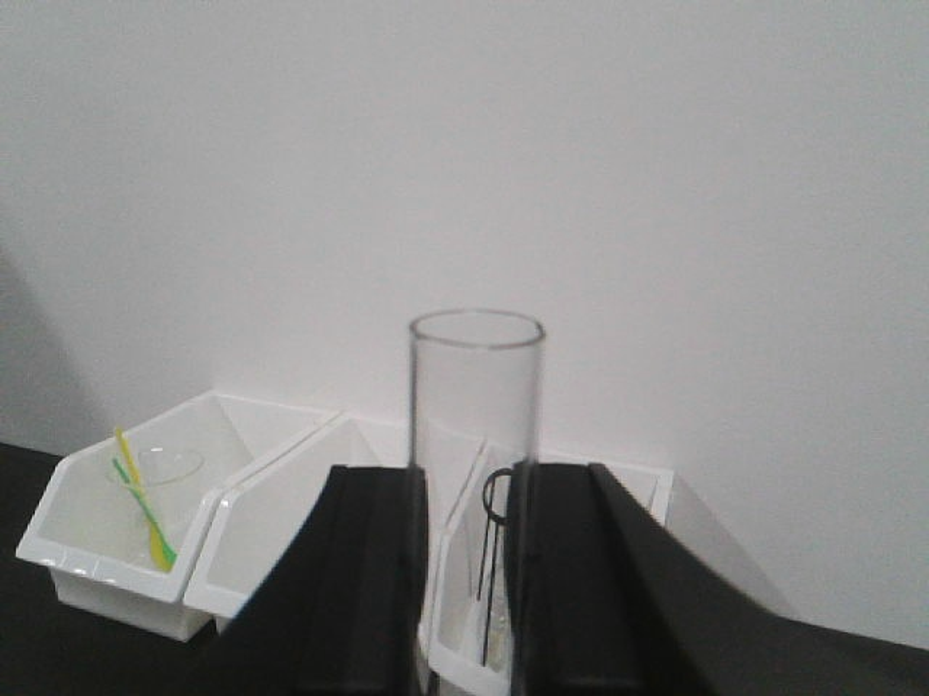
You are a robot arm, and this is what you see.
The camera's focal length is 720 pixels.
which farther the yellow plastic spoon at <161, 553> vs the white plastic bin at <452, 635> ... The yellow plastic spoon
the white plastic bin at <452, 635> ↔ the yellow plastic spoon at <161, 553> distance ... 0.58 meters
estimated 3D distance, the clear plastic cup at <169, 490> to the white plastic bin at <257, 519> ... 0.12 meters
